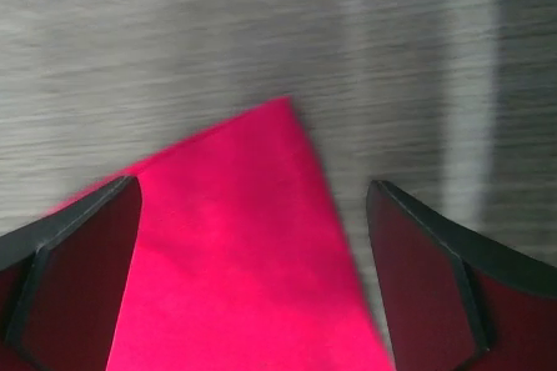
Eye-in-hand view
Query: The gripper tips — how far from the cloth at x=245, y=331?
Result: ~5.9 cm
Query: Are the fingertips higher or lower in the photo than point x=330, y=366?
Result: higher
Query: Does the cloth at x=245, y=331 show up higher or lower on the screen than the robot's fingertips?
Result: lower
